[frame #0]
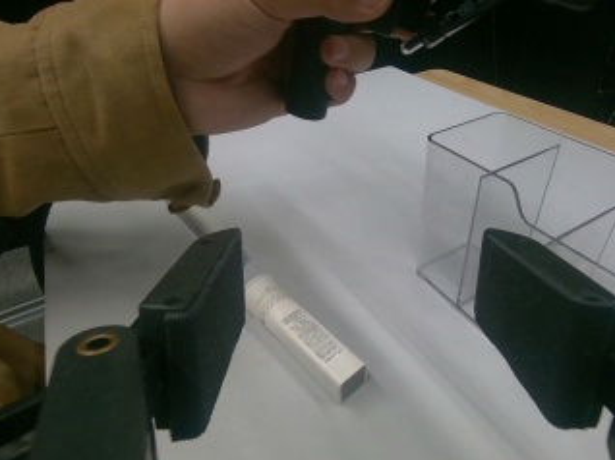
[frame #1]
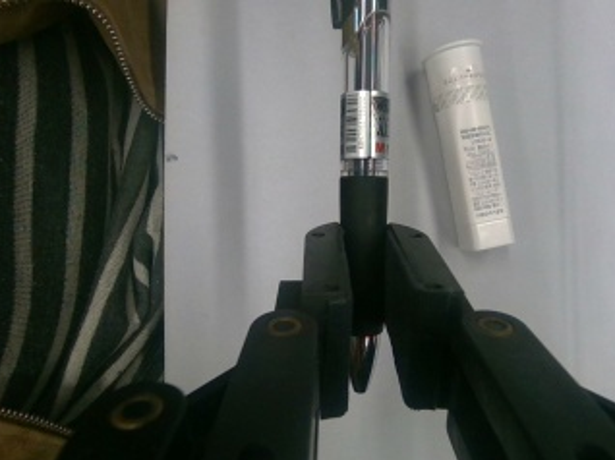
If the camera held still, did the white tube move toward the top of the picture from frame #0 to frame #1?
yes
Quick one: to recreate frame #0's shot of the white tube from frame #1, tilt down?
no
